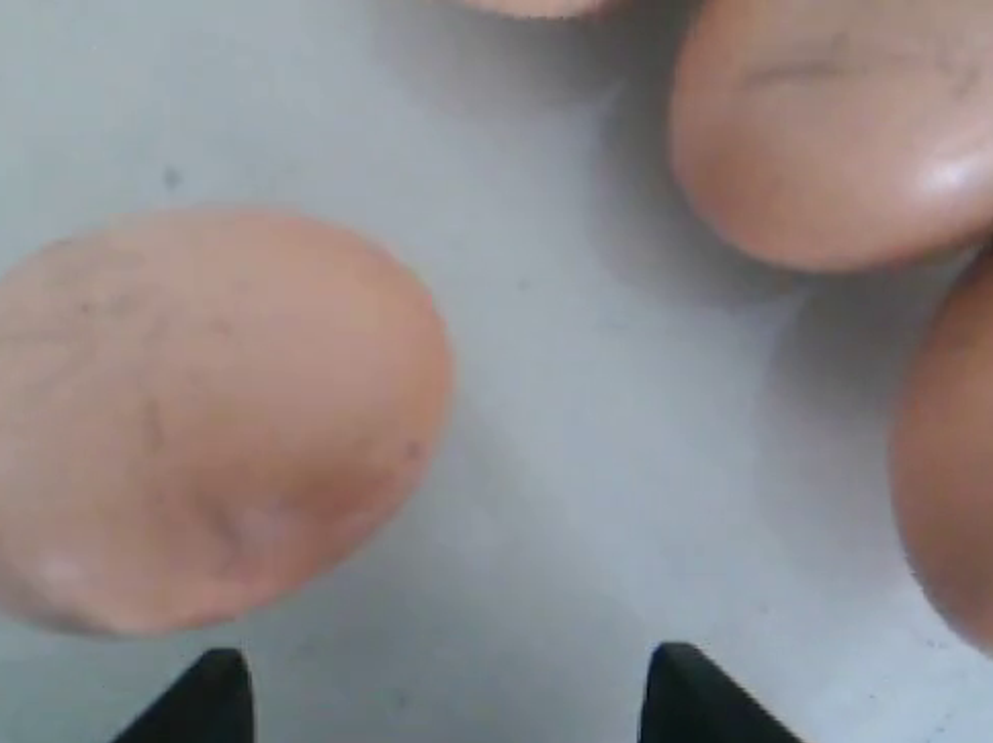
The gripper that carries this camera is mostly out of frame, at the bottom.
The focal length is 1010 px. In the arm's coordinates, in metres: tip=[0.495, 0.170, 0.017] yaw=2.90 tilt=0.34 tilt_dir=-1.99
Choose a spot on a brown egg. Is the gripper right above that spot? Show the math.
Brown egg: at (189, 404)
Going straight down, the gripper lands at: (448, 684)
Gap right in the picture ≈ -0.032 m
Gap up in the picture ≈ 0.036 m
Picture right, in the arm's axes = (cos(yaw), sin(yaw)) = (cos(2.90), sin(2.90)) = (-0.971, 0.239)
Picture up, in the arm's axes = (-sin(yaw), cos(yaw)) = (-0.239, -0.971)
Move = gap right × picture right + gap up × picture up = -0.032 × (-0.971, 0.239) + 0.036 × (-0.239, -0.971) = (0.022, -0.043) m
Target = tip + move = (0.495, 0.170) + (0.022, -0.043) = (0.517, 0.127) m
Distance to move = √(0.022² + (-0.043)²) = 0.048 m
Lined up (within 0.02 m)? 0.048 ≥ 0.02, so no
